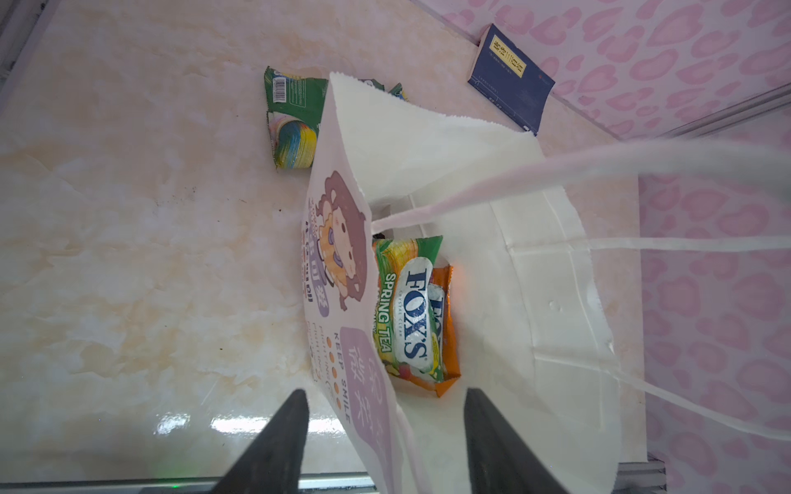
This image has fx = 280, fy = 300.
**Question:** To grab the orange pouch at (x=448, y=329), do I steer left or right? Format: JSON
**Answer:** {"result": "right"}

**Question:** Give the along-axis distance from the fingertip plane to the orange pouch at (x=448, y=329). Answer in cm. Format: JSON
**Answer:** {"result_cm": 14.7}

